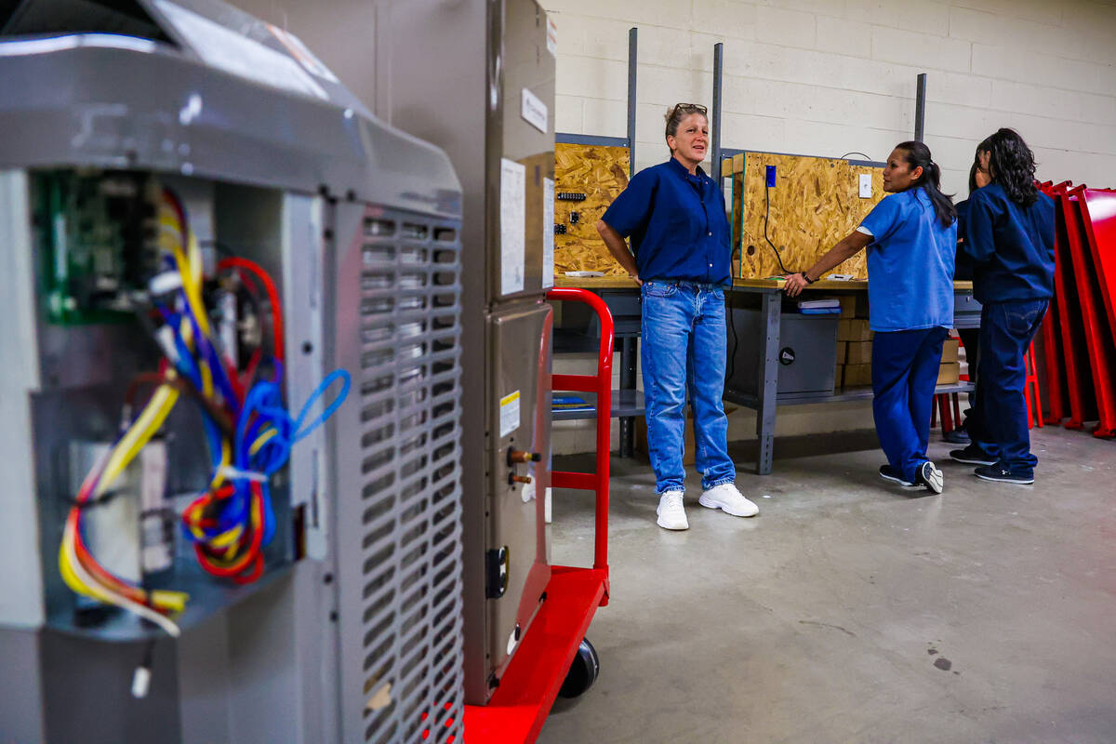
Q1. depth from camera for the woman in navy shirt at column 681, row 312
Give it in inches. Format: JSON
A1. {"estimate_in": 154.7}

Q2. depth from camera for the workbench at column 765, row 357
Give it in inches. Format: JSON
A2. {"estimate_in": 186.1}

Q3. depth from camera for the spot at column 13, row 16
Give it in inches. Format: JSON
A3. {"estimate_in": 60.9}

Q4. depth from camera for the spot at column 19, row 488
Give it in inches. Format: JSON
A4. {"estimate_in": 49.0}

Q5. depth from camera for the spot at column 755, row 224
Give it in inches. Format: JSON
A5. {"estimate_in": 208.6}

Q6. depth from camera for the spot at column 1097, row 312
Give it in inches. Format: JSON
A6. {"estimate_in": 234.0}

